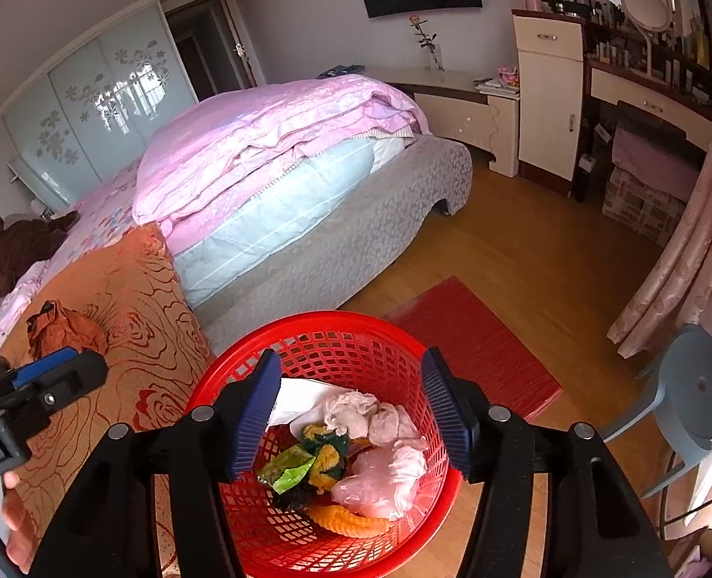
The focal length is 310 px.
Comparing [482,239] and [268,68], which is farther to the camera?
[268,68]

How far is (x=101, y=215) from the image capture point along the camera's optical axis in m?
0.983

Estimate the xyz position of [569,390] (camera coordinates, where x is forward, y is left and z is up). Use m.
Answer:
(0.604, -0.542, -0.262)

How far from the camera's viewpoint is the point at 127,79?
1.999m

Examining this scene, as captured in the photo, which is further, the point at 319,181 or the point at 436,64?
the point at 436,64

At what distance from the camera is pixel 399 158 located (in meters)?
0.914

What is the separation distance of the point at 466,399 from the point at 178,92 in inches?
151.61

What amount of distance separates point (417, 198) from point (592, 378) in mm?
744

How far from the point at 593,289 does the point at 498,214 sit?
0.477 meters

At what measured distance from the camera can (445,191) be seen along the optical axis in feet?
3.219

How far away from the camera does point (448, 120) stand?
4.277 feet

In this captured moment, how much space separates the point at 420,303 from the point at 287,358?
24.9 cm

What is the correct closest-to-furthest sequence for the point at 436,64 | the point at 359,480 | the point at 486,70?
the point at 359,480
the point at 486,70
the point at 436,64

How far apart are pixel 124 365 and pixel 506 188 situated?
4.587ft

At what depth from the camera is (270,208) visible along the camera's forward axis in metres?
0.731

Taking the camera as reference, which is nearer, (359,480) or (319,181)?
(359,480)

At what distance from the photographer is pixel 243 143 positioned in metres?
0.651

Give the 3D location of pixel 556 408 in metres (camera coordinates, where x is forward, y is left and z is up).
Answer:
(0.590, -0.494, -0.297)

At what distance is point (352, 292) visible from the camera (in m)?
0.938

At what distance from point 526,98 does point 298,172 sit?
3.176ft

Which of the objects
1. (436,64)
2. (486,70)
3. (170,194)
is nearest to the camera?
(170,194)

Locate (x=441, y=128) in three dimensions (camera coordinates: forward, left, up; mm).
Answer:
(1376, -447, 823)

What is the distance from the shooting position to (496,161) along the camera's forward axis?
1250 millimetres
